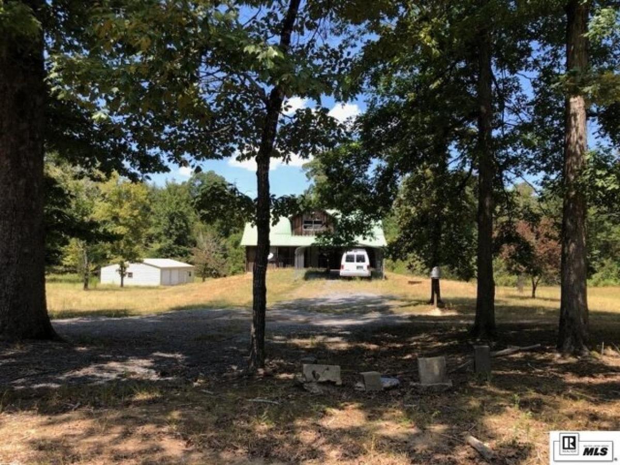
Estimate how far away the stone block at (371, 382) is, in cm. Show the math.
Edges: (362, 381), (382, 381)
Real size: about 23.7 cm
Apparent size = 382 - 362 = 20 px
Focal length: about 520 px
Distance from the camera = focal length * real size / apparent size = 520 * 23.7 / 20 = 616.2 cm
